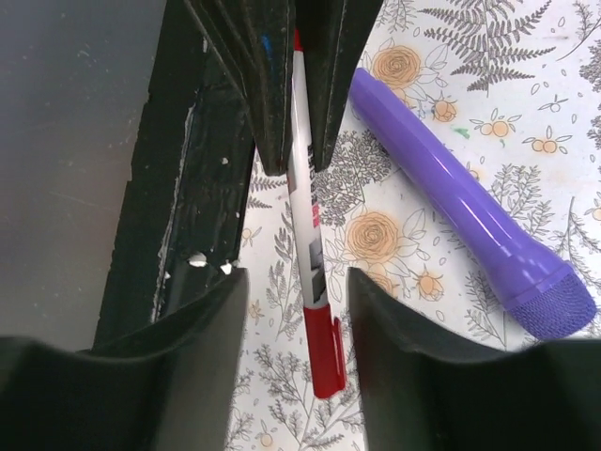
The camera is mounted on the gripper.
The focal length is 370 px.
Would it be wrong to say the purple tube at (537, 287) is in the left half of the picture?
yes
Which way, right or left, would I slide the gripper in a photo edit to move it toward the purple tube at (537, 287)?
right
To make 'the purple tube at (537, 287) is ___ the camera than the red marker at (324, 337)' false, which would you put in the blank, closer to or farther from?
closer to
